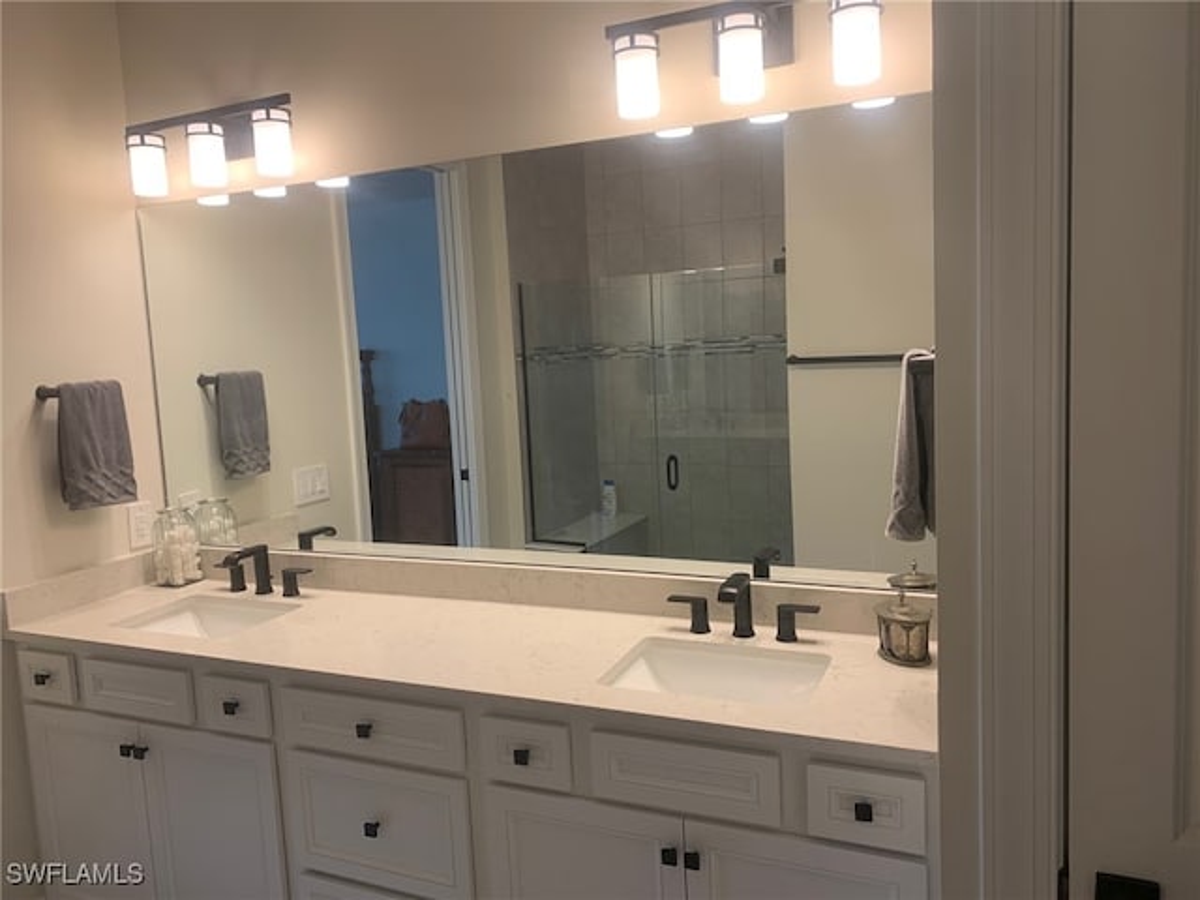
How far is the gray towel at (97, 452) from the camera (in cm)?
240.8
